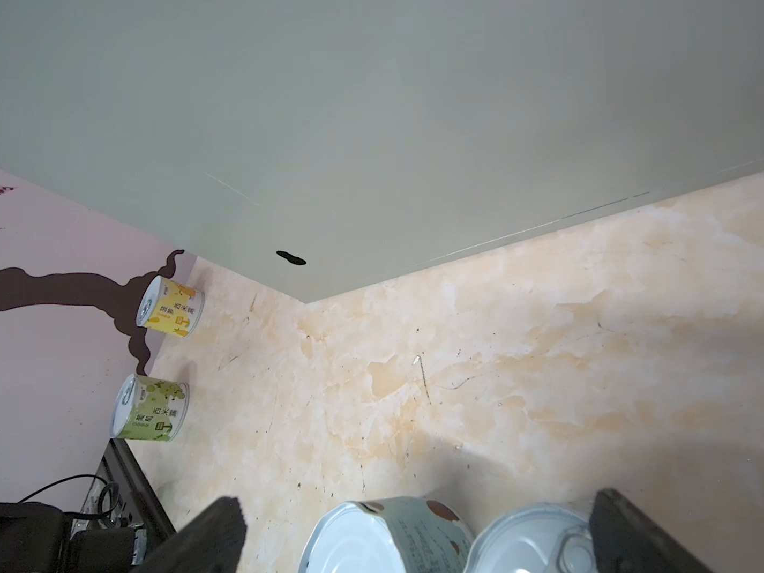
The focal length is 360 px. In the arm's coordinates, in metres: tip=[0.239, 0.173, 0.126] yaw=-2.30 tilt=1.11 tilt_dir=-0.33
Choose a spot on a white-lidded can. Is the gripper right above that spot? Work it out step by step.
White-lidded can: at (385, 552)
Where the gripper would land: (504, 513)
Offset right in the picture ≈ -0.058 m
Offset up in the picture ≈ -0.014 m
Picture right, in the arm's axes = (cos(yaw), sin(yaw)) = (cos(-2.30), sin(-2.30)) = (-0.666, -0.746)
Picture up, in the arm's axes = (-sin(yaw), cos(yaw)) = (0.746, -0.666)
Move = offset right × picture right + offset up × picture up = -0.058 × (-0.666, -0.746) + (-0.014) × (0.746, -0.666) = (0.028, 0.053) m
Target = tip + move = (0.239, 0.173) + (0.028, 0.053) = (0.267, 0.226) m
Length of the move = √(0.028² + 0.053²) = 0.060 m
Lined up (within 0.02 m)? 0.060 ≥ 0.02, so no
